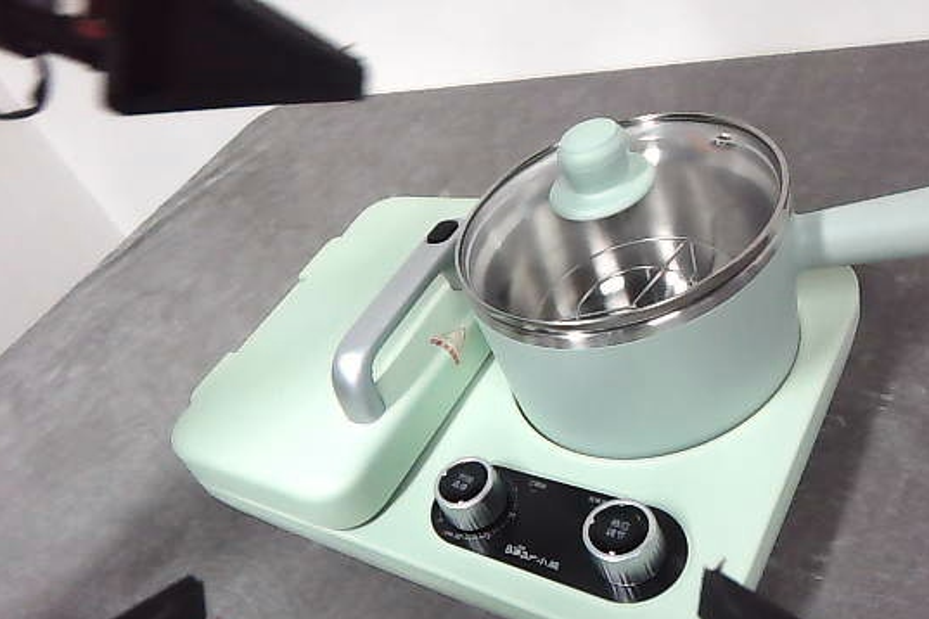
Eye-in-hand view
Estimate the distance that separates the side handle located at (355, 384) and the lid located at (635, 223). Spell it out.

sixteen centimetres

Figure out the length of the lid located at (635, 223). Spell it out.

sixteen centimetres

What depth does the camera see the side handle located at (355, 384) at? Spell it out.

forty-one centimetres

